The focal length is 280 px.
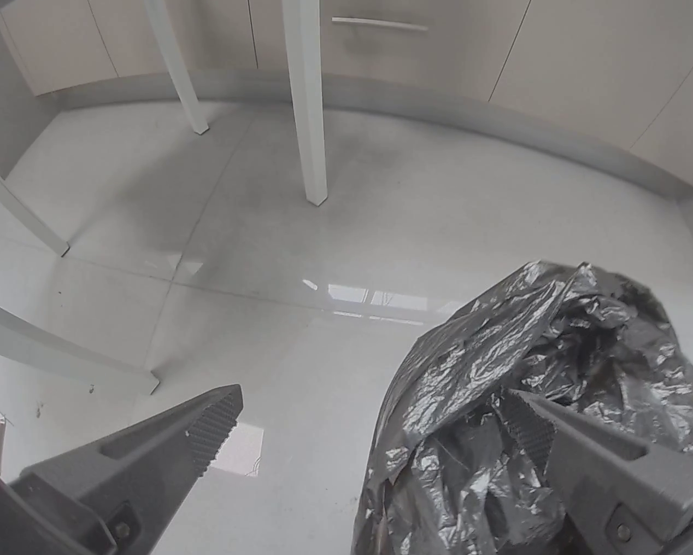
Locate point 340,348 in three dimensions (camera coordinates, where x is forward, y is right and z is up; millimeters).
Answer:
(360, -9, -91)

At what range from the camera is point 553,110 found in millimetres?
408

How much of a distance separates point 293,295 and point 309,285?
0.084 feet

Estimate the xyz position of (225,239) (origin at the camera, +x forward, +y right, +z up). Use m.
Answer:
(0.421, -0.188, 0.056)

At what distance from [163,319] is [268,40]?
1.616 ft

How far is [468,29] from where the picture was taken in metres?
0.324

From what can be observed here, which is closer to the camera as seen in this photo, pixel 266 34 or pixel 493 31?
pixel 493 31

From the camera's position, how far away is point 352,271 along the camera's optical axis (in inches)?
15.99

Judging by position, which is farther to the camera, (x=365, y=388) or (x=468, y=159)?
(x=468, y=159)

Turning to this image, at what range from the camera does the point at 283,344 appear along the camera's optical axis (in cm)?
36.0

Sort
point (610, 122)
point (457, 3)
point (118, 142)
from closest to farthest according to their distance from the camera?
point (457, 3) < point (610, 122) < point (118, 142)

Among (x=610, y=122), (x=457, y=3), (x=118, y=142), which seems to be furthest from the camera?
(x=118, y=142)

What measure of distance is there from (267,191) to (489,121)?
49.6cm

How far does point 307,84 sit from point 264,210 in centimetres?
22.9

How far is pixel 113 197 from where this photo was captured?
451 millimetres

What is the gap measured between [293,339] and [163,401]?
19.4 centimetres

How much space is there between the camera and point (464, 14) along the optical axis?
30.3 cm

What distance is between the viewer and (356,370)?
34.9cm

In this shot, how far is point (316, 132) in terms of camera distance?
0.323 metres

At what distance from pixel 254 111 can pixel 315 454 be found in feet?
2.142

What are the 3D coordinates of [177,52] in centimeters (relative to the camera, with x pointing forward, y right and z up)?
(36.4, -30.6, 38.5)

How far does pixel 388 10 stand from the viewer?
32.4 centimetres

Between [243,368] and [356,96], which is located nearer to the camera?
[243,368]
